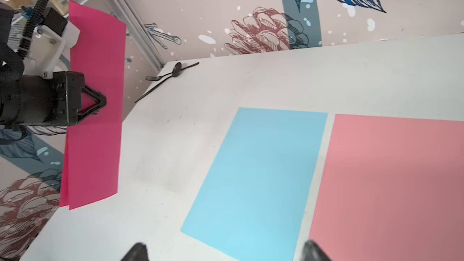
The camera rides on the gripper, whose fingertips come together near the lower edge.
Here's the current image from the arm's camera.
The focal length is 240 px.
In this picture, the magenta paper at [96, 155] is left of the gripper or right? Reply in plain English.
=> For the magenta paper at [96, 155], it's left.
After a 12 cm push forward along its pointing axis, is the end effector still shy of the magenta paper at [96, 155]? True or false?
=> True
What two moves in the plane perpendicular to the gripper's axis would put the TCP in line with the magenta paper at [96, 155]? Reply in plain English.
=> It's 20.6 cm left and 13.3 cm down in the gripper's frame.
